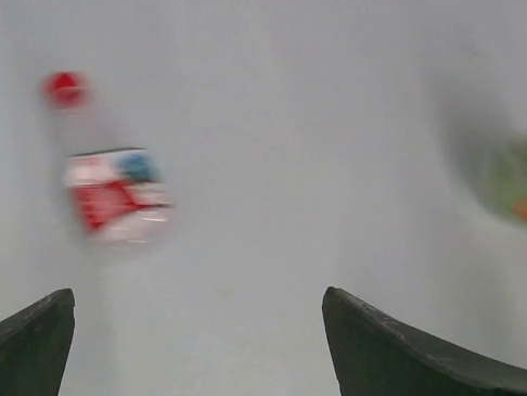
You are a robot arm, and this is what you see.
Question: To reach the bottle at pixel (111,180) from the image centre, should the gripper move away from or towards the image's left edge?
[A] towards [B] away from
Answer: A

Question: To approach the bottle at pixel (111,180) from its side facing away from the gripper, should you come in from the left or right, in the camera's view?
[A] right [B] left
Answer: B

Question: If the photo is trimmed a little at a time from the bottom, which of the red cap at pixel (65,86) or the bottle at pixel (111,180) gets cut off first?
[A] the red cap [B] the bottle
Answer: B

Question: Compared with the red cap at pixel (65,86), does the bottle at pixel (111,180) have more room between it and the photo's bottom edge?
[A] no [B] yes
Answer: A

